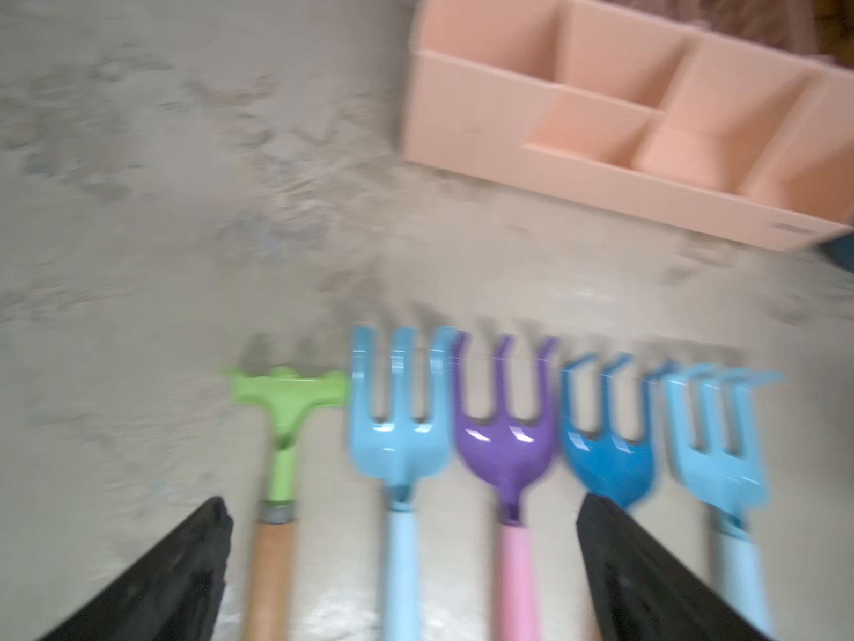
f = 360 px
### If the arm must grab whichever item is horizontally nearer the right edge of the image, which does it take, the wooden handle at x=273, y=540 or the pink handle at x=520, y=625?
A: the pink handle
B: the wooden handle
A: the pink handle

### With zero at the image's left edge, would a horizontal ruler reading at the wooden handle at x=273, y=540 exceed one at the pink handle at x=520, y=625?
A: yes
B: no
B: no

